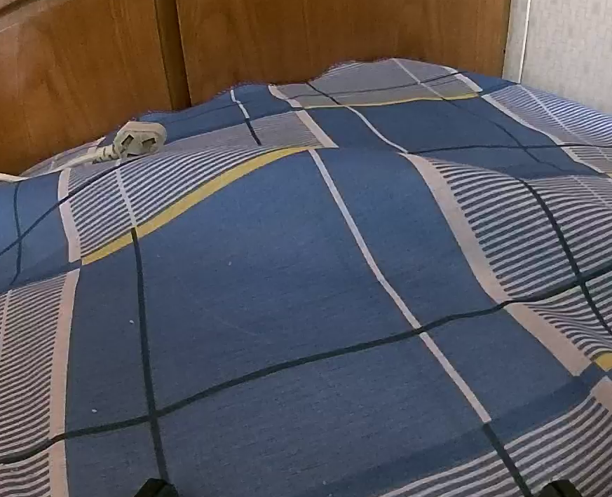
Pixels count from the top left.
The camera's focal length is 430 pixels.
(1) Camera distance of the point at (380,58)? Measure in m. Digits only.
Solution: 0.432
(2) Camera distance of the point at (477,226)? Measure in m. Digits only.
Solution: 0.163
(3) Camera distance of the point at (497,119)? Measure in m. Digits only.
Solution: 0.314
(4) Camera distance of the point at (528,273)? Measure in m. Digits only.
Solution: 0.155
(5) Camera distance of the point at (213,260)? Measure in m. Digits only.
Solution: 0.180
(6) Camera distance of the point at (331,2)? Measure in m. Digits only.
Solution: 0.383
